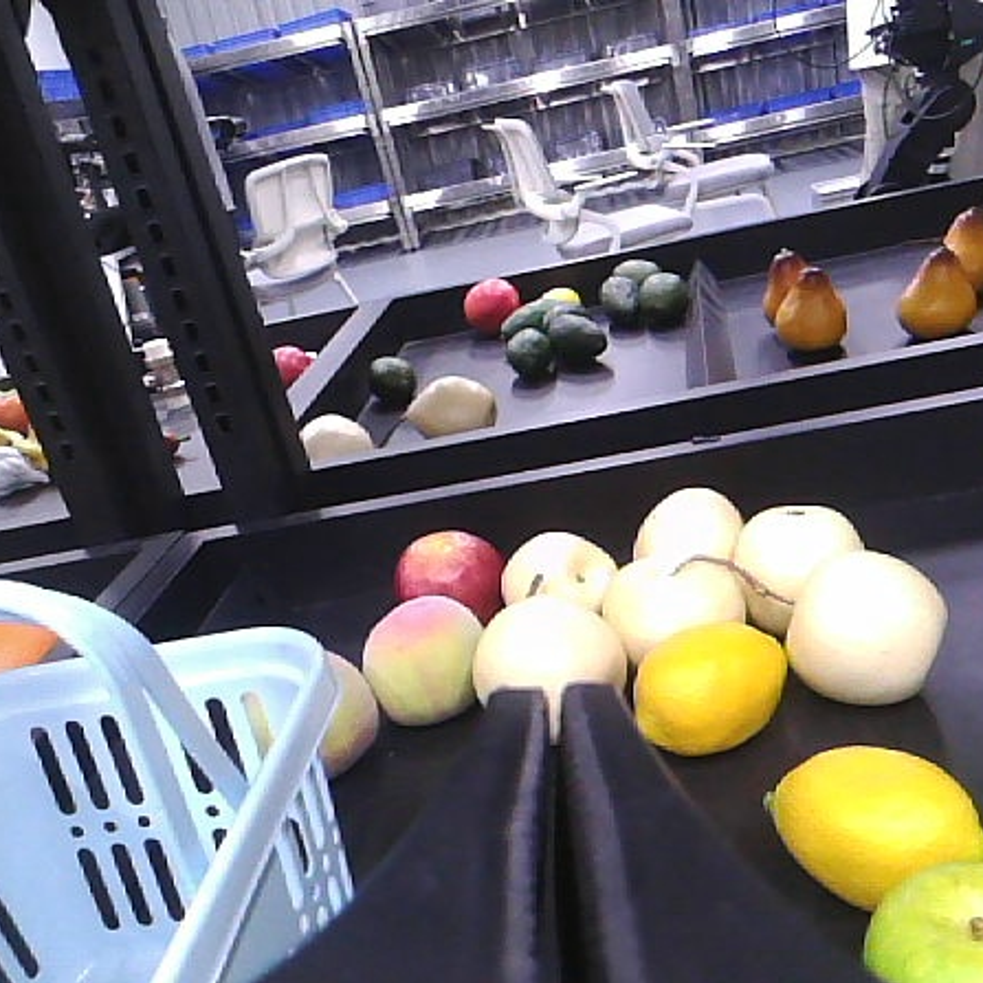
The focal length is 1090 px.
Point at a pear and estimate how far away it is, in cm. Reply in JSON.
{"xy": [937, 306], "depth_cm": 109.7}
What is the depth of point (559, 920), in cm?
10.9
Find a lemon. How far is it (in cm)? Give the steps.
Position in the image: (865, 814)
Opposite edges: (793, 853), (959, 783)
Size in the image = √((959 - 793)² + (853 - 783)²) = 180 px
Real size ≈ 7.3 cm
Depth = focal length · real size / size in the image = 1090 · 7.3 / 180 = 44.2 cm
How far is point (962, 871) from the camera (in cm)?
37.8
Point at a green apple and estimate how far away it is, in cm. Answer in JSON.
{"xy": [977, 944], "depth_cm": 34.7}
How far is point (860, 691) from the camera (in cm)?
56.3
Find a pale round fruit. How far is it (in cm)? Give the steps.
Position in the image: (869, 616)
Opposite edges: (842, 700), (890, 558)
Size in the image = √((890 - 842)² + (700 - 558)²) = 150 px
Real size ≈ 7.9 cm
Depth = focal length · real size / size in the image = 1090 · 7.9 / 150 = 57.4 cm
